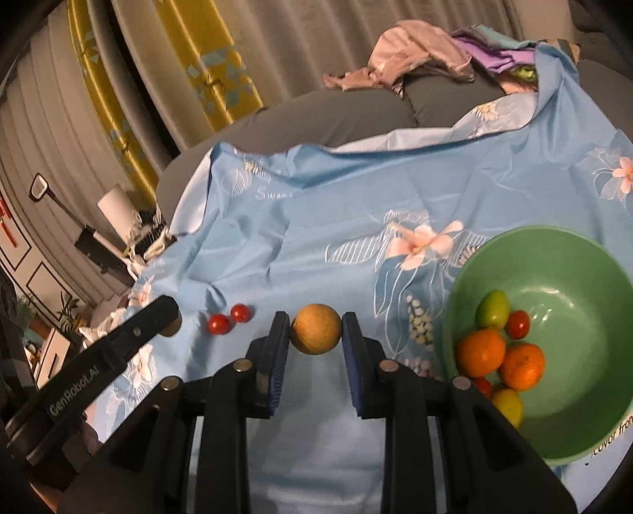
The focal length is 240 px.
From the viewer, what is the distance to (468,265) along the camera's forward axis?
0.169 meters

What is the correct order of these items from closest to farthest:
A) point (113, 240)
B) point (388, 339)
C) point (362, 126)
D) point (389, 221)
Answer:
point (388, 339)
point (389, 221)
point (362, 126)
point (113, 240)

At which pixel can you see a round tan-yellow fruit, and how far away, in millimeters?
[315, 329], 109 millimeters

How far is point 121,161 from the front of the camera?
2.893 ft

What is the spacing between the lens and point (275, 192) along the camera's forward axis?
56.2cm

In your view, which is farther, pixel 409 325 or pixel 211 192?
pixel 211 192

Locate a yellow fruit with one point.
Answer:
(508, 405)

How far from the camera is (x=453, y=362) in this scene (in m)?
0.124

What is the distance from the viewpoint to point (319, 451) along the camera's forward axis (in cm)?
16.7

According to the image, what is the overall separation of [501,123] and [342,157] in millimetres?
379

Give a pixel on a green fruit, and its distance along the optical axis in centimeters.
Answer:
(493, 309), 17.6 centimeters

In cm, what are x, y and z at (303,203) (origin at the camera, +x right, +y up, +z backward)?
(-3.0, 11.5, -49.3)

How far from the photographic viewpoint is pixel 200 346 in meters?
0.285

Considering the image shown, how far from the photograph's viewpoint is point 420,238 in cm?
28.7

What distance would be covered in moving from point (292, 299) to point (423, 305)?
17.2 centimetres

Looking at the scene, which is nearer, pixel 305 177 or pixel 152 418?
pixel 152 418

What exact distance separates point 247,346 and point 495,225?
373 millimetres

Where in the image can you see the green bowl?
(574, 253)

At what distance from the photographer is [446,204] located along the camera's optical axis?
0.331m

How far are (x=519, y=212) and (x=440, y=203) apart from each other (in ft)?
0.444

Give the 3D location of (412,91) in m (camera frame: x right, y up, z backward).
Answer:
(0.220, 0.390, -0.439)
